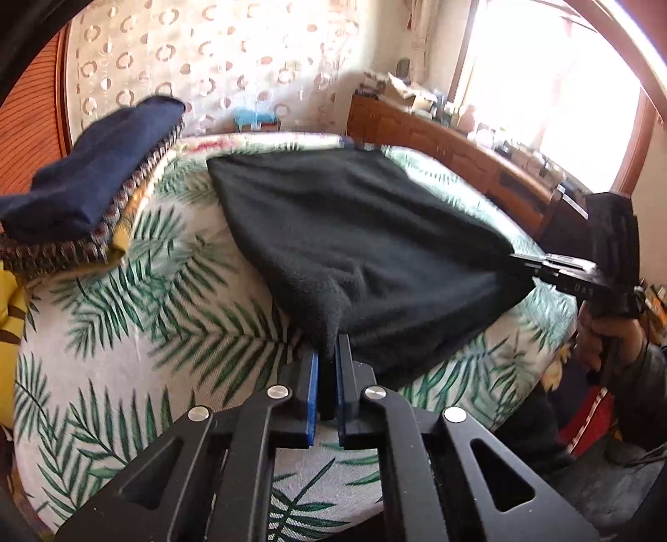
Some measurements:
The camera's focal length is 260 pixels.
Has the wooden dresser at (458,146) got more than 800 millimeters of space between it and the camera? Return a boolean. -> true
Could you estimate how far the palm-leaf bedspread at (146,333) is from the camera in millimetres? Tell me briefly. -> It's roughly 135 millimeters from the lens.
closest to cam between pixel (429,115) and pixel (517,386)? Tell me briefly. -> I'd say pixel (517,386).
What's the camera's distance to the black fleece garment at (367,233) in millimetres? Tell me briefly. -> I'd say 223 millimeters.
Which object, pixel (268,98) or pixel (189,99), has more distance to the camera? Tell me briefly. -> Pixel (268,98) is the farther one.
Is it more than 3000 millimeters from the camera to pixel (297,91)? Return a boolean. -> false
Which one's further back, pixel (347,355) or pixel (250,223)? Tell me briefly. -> That would be pixel (250,223).
